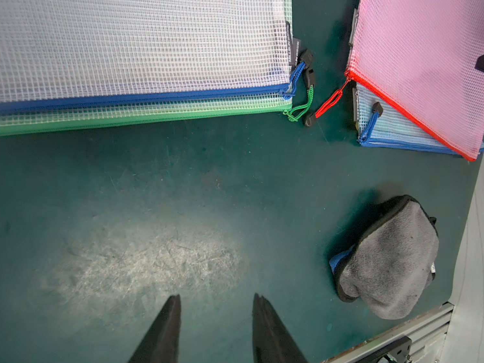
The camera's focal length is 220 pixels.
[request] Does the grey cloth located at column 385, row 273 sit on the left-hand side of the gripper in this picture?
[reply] nope
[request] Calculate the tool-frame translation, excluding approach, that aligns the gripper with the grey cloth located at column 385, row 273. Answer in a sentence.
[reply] Aligning the claw with the grey cloth located at column 385, row 273 in the gripper frame takes 21.4cm to the right and 13.1cm down.
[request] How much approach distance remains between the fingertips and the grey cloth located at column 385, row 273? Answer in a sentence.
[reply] Depth-wise, along the approach, the grey cloth located at column 385, row 273 lies in front of the fingers by 14.3cm.
